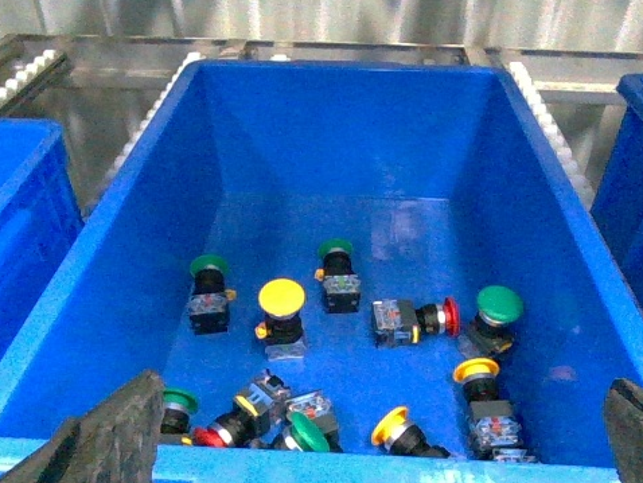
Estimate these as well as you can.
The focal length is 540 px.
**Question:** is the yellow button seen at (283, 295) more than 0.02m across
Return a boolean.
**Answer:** true

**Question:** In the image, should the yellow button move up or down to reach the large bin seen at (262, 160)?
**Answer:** up

